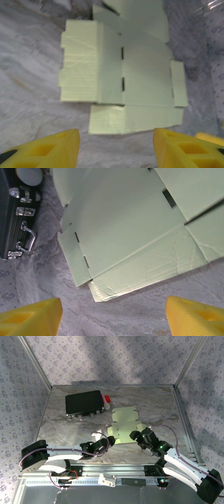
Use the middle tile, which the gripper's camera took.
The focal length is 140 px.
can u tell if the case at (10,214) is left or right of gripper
left
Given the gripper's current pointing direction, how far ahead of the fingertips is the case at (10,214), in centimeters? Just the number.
27.6
